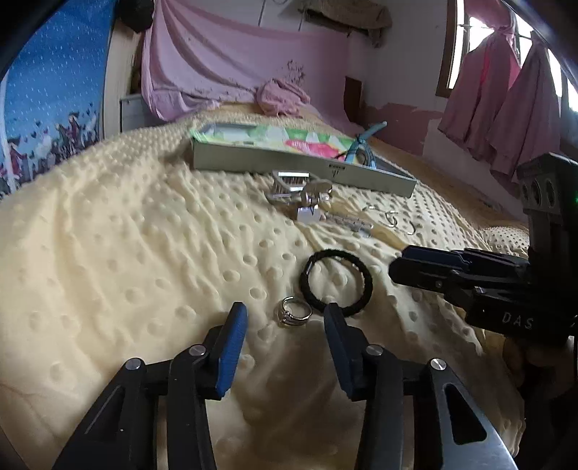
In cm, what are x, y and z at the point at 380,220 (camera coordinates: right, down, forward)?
(11.0, -3.6, 23.7)

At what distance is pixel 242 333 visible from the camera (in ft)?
0.329

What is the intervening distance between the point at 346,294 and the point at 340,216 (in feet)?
0.357

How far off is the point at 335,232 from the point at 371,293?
7.8 centimetres

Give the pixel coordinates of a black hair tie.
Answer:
(336, 286)

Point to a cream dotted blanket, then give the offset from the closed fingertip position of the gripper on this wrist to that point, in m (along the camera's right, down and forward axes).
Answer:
(126, 253), offset (-0.097, -0.034, -0.019)

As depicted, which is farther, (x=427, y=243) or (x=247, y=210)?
(x=427, y=243)

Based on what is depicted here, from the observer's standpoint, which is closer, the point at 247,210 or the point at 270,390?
the point at 270,390

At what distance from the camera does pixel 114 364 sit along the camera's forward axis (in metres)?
0.065

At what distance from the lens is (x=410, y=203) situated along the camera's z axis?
0.306 meters

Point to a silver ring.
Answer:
[293, 312]

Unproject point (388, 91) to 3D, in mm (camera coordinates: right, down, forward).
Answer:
(843, -1307, 1312)

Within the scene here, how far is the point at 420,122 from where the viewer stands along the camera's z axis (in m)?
1.107

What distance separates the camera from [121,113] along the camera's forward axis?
3.054ft

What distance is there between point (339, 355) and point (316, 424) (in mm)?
38

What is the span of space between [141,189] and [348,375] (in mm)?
219

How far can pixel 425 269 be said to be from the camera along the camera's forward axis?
124 mm

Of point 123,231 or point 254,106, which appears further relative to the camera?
point 254,106

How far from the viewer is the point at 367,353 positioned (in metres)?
0.072

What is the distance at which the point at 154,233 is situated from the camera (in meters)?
0.140
